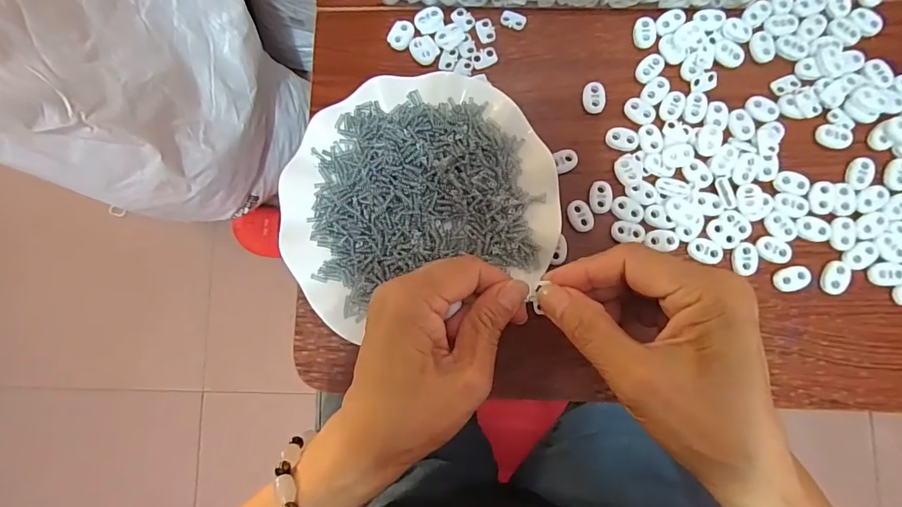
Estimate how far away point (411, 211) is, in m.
0.298
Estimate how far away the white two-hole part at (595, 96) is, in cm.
32.5
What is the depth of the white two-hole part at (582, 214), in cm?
31.3
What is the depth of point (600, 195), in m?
0.310
